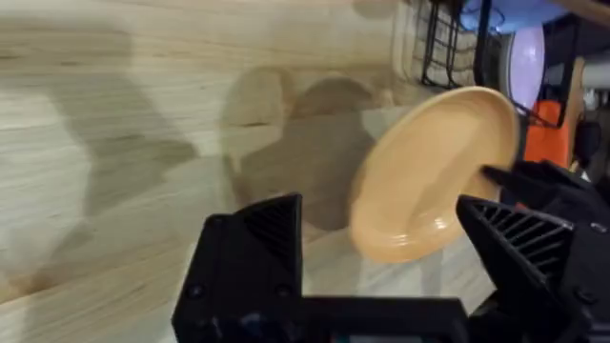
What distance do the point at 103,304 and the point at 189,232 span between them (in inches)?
3.12

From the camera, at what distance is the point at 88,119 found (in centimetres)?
23.4

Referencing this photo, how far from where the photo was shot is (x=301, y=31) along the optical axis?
13.44 inches

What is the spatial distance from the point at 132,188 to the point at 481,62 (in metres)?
0.392

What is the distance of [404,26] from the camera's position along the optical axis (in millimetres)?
450

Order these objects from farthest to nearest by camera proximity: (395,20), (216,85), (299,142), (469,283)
(469,283) > (395,20) > (299,142) > (216,85)

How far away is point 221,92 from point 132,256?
14.9 centimetres

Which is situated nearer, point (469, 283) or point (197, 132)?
point (197, 132)

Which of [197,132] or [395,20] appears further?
[395,20]

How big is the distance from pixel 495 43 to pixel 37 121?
25.60 inches

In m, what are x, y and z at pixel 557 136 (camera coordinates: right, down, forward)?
(0.541, -0.081, 0.736)

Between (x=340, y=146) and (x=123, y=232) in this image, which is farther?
(x=340, y=146)

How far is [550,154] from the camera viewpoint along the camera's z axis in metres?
0.745

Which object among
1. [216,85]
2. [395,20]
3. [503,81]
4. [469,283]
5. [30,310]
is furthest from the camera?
[469,283]

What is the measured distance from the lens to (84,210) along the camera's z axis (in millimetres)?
240

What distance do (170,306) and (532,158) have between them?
0.781 metres

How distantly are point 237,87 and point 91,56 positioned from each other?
0.112 meters

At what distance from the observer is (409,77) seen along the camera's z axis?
1.553ft

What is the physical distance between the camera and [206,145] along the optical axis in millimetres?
293

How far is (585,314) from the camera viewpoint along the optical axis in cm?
11.4

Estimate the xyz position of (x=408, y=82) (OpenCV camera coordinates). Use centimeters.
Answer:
(14.5, -12.6, 47.3)

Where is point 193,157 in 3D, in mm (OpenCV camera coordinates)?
(-90, -14, 287)

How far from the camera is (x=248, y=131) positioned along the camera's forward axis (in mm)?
318
